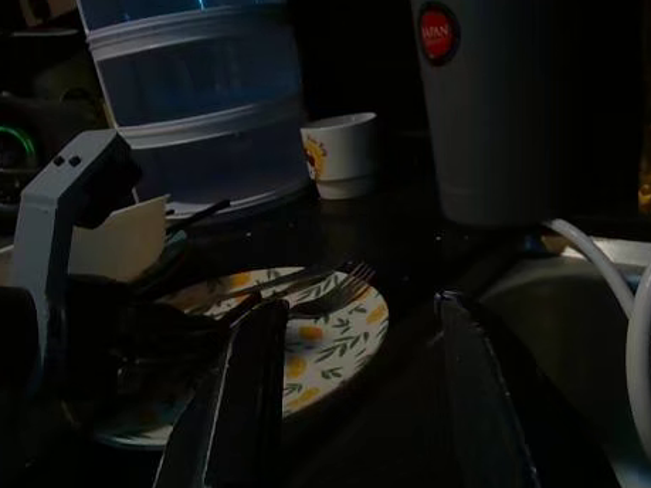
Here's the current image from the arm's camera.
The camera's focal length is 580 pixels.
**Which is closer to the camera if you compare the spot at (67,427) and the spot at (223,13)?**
The spot at (67,427) is nearer.

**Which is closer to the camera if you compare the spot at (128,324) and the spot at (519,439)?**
The spot at (519,439) is nearer.

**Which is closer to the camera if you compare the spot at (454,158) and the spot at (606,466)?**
The spot at (606,466) is nearer.

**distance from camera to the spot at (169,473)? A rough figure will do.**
Close to 69 mm.

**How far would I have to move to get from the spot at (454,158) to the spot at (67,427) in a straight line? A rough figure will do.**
Looks like 329 mm.

